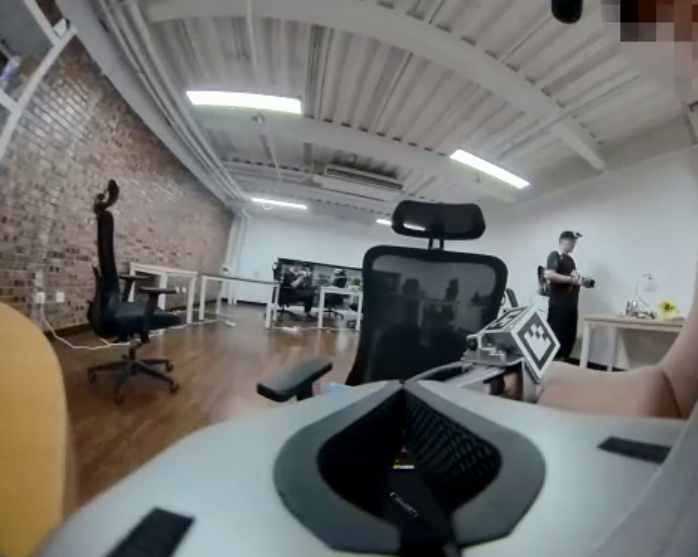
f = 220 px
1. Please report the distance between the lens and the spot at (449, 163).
9.9 feet.
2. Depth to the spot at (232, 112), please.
8.2 feet.
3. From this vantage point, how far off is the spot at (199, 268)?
13.8 feet.
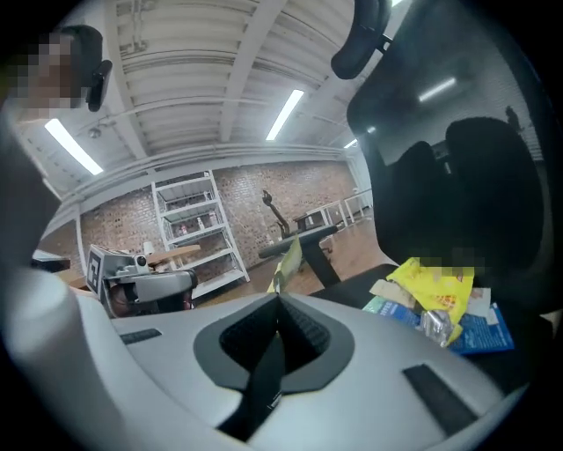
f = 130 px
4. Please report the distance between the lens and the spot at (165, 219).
5.8 feet.
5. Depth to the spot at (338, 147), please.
14.1 feet.
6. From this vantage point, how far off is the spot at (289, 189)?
11.4 feet.
